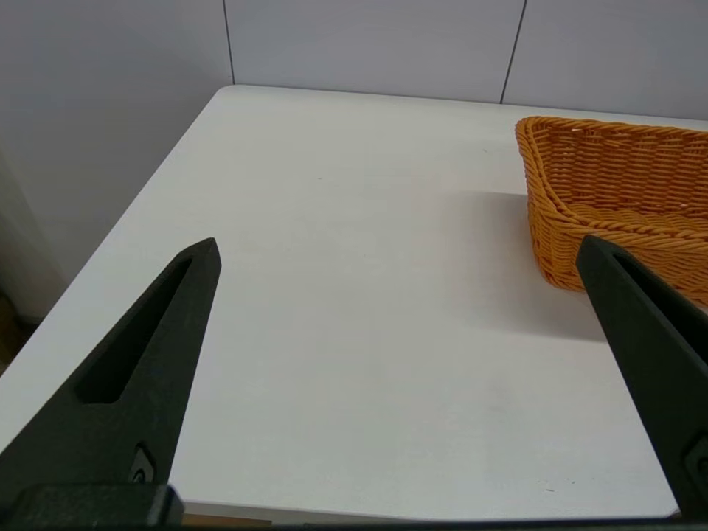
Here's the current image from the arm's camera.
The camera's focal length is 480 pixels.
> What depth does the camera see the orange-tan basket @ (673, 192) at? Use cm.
about 47.1 cm
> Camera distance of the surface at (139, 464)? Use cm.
about 7.5 cm
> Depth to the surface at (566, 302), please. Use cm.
about 39.1 cm
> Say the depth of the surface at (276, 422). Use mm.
about 297 mm
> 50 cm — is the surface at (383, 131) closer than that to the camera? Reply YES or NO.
NO
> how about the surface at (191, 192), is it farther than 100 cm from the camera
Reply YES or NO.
NO
